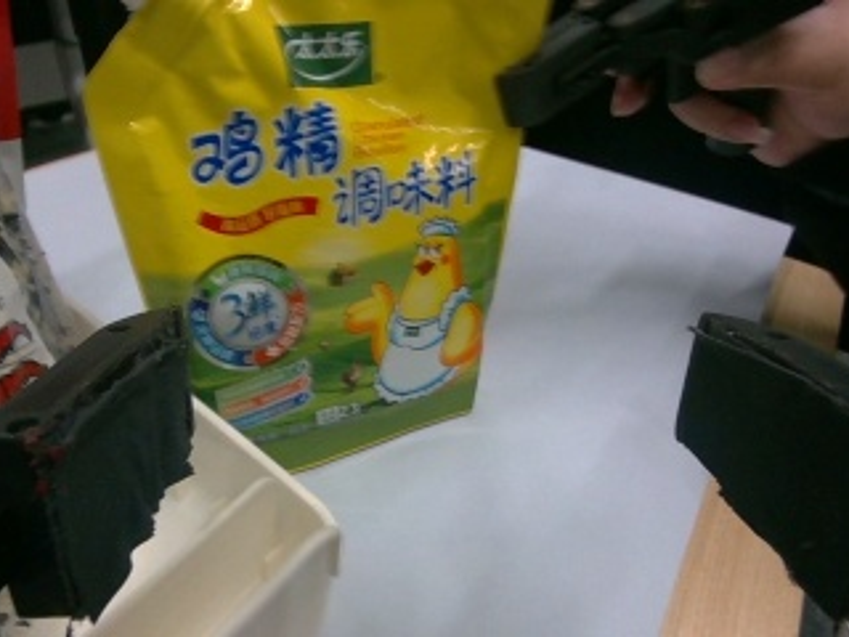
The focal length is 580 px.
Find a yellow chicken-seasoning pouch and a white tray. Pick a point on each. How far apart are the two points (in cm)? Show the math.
Yellow chicken-seasoning pouch: pixel (335, 173), depth ≈ 19.1 cm
White tray: pixel (258, 558), depth ≈ 18.8 cm
Gap across the image ≈ 12.9 cm
Depth gap = 19.1 − 18.8 = 0.3 cm
Straight-line distance = √(gap across the image² + depth gap²) = √(12.9² + 0.3²) = 12.9 cm
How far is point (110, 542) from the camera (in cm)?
7.3
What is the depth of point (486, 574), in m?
0.214
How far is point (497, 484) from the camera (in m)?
0.247
